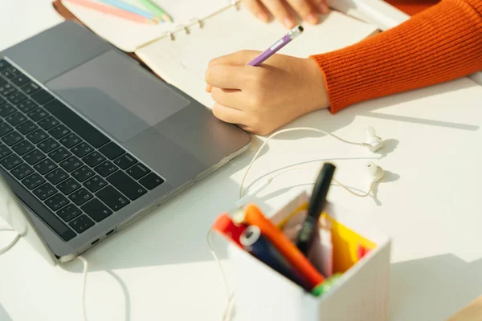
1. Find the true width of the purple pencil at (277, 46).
~0.6 cm
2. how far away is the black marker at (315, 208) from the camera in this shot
~56.8 cm
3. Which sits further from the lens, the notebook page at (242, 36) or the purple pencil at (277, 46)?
the notebook page
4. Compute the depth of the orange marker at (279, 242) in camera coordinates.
~54.9 cm
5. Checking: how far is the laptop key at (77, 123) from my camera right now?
~74.8 cm
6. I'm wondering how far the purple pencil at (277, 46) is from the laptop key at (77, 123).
~18.3 cm
